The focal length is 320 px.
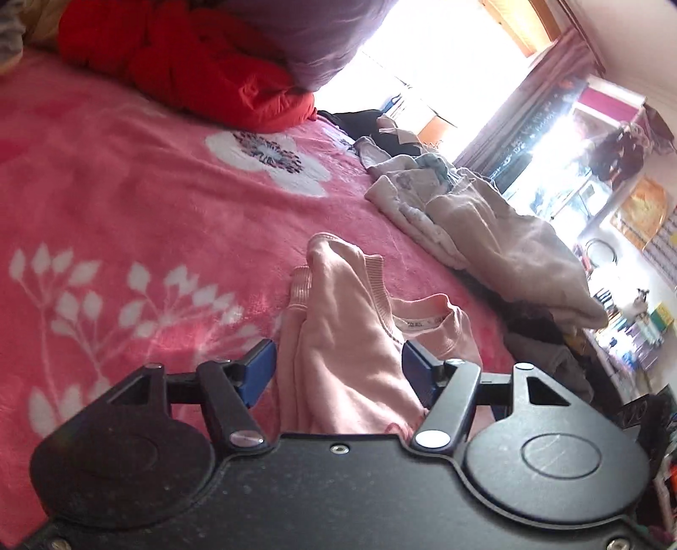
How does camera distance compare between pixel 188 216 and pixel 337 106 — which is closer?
pixel 188 216

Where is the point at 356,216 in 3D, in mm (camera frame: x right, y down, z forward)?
(21, -77, 421)

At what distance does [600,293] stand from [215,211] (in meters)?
1.854

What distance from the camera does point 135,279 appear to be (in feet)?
0.505

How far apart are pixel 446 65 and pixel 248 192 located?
333.8 centimetres

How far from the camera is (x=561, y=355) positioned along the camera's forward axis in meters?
0.430

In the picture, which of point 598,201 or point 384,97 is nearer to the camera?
point 598,201

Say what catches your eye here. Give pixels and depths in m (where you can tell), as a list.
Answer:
- pink sweatshirt (347,339)
- pink blanket (127,178): 0.194 m

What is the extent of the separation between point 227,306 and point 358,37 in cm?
49.6

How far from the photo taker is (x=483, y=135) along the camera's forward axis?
2019mm

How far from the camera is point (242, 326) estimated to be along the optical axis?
0.614 ft

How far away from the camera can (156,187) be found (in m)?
0.209

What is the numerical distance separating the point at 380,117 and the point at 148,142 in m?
0.967

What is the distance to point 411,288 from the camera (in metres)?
0.374

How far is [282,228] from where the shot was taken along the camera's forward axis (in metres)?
0.288

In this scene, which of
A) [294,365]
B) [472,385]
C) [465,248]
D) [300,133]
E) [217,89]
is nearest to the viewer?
[472,385]

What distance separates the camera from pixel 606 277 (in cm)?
132.9

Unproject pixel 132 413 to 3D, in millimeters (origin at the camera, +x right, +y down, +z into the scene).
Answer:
(-50, 34, 58)
